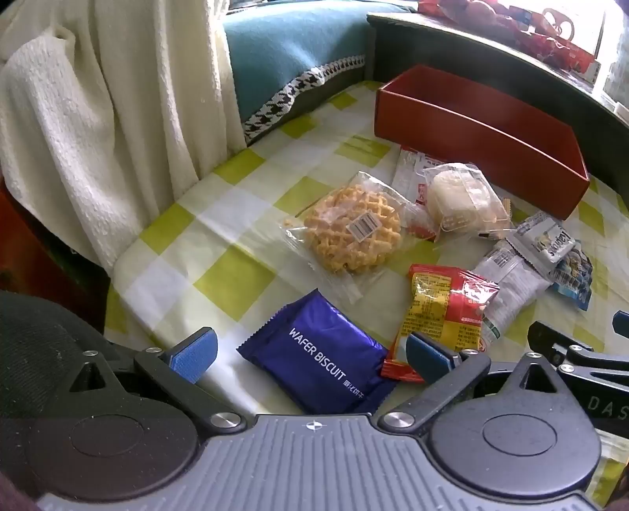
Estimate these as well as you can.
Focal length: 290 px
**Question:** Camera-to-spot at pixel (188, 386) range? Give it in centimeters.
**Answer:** Approximately 7.4 centimetres.

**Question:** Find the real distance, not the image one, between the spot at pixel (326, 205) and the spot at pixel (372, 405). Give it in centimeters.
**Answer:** Best guess: 16.8 centimetres.

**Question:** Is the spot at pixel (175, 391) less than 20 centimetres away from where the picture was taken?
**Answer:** Yes

